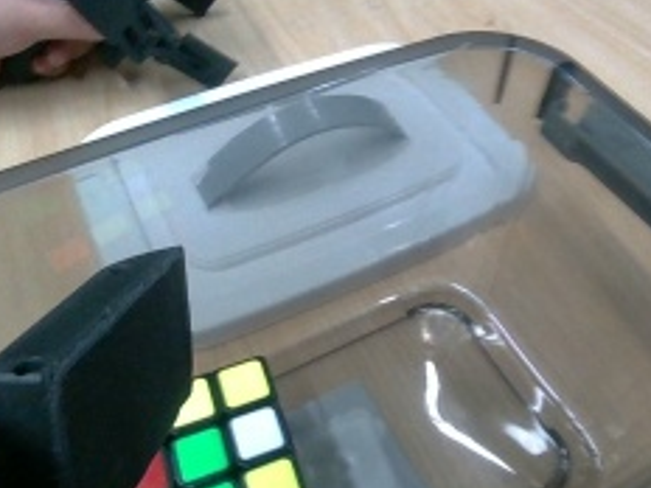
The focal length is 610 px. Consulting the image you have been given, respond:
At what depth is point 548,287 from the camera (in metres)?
0.274

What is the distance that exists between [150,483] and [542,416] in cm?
16.4

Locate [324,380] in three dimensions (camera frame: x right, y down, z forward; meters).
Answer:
(0.000, 0.062, 0.276)

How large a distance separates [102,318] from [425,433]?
0.691 feet

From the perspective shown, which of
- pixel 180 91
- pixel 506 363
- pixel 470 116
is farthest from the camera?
pixel 180 91

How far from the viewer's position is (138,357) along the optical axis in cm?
7.8

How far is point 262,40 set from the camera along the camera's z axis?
0.452 meters

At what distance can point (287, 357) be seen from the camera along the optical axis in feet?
0.932

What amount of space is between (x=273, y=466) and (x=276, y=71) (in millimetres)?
302

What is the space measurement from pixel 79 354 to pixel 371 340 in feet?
0.752

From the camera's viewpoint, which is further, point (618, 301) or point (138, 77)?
point (138, 77)

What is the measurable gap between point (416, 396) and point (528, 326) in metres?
0.067

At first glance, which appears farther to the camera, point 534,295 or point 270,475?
point 534,295

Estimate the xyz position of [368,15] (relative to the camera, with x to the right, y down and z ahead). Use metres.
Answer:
(0.035, -0.176, 0.472)

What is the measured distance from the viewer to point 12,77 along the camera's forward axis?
0.423 m

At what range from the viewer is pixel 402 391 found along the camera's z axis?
270 mm

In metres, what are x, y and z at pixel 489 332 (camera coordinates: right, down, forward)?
(0.079, 0.043, 0.287)

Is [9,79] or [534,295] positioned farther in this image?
[9,79]

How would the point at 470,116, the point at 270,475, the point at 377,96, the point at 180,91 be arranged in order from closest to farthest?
the point at 270,475, the point at 377,96, the point at 470,116, the point at 180,91

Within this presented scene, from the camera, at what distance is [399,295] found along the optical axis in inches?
11.93

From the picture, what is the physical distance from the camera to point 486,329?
28.8cm

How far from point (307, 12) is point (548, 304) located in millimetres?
308

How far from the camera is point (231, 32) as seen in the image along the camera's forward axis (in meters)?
0.460
